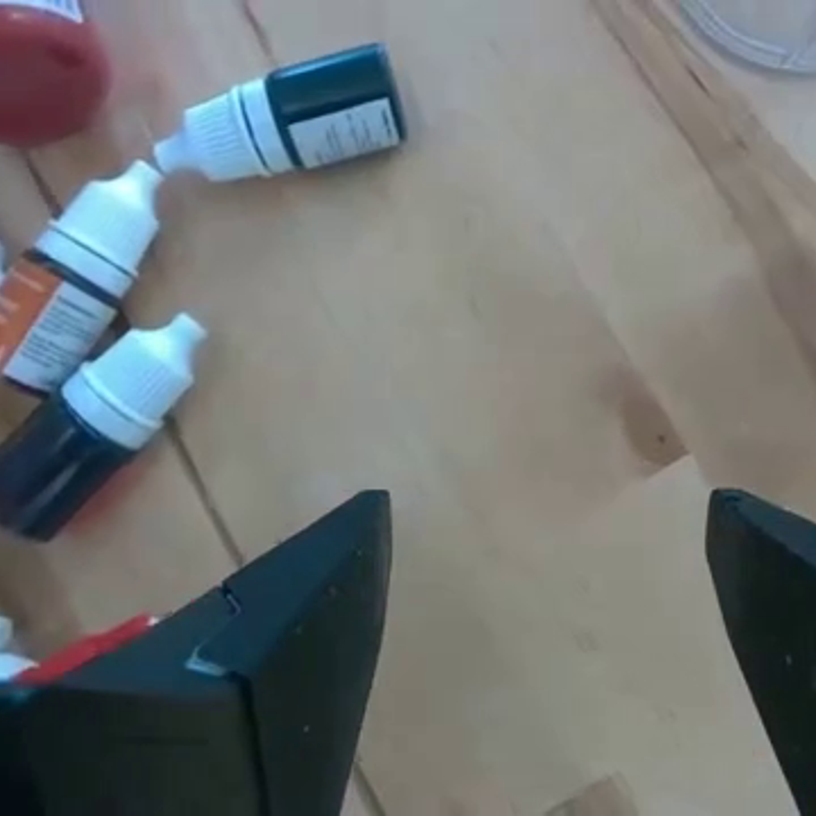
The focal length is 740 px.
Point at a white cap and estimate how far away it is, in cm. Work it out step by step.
Location: (123, 393)
Endpoints: (93, 428), (187, 315)
Apparent size = √((187 - 93)² + (428 - 315)²) = 147 px
Physical size ≈ 2.6 cm
Distance from the camera = focal length · physical size / apparent size = 740 · 2.6 / 147 = 13.1 cm
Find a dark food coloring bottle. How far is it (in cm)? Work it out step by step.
Location: (309, 116)
Endpoints: (156, 156), (397, 92)
Apparent size = √((397 - 156)² + (156 - 92)²) = 249 px
Physical size ≈ 4.9 cm
Distance from the camera = focal length · physical size / apparent size = 740 · 4.9 / 249 = 14.6 cm
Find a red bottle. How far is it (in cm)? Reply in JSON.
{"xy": [3, 69], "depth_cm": 13.2}
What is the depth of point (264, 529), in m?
0.145
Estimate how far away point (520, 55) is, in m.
0.157
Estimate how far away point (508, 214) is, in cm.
15.3
